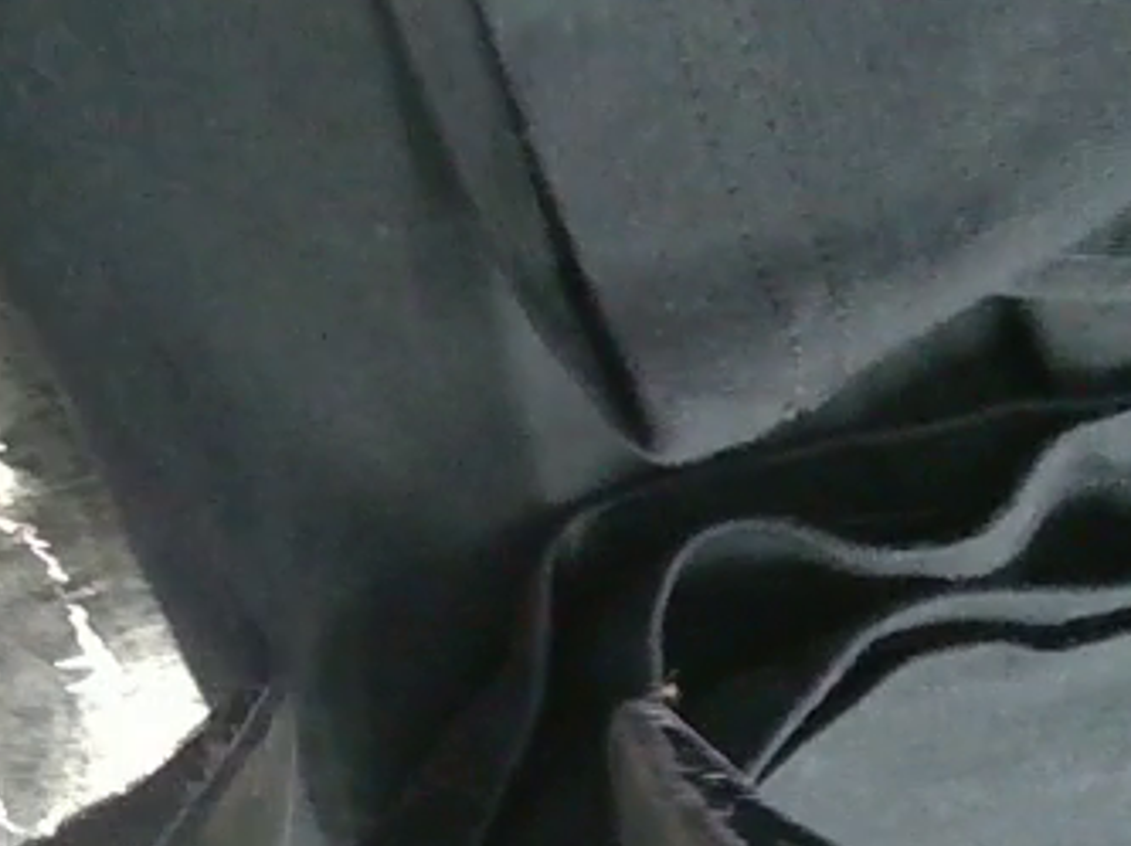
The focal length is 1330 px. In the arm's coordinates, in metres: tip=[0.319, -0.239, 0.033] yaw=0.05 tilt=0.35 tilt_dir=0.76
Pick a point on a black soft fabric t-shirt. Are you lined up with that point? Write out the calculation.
Black soft fabric t-shirt: at (905, 174)
Spot straight below the gripper: (431, 680)
Gap right in the picture ≈ 0.045 m
Gap up in the picture ≈ 0.060 m
Picture right, in the arm's axes = (cos(yaw), sin(yaw)) = (cos(0.05), sin(0.05)) = (0.999, 0.050)
Picture up, in the arm's axes = (-sin(yaw), cos(yaw)) = (-0.050, 0.999)
Move = gap right × picture right + gap up × picture up = 0.045 × (0.999, 0.050) + 0.060 × (-0.050, 0.999) = (0.042, 0.062) m
Target = tip + move = (0.319, -0.239) + (0.042, 0.062) = (0.361, -0.177) m
Length of the move = √(0.042² + 0.062²) = 0.075 m
Lined up (within 0.02 m)? 0.075 ≥ 0.02, so no
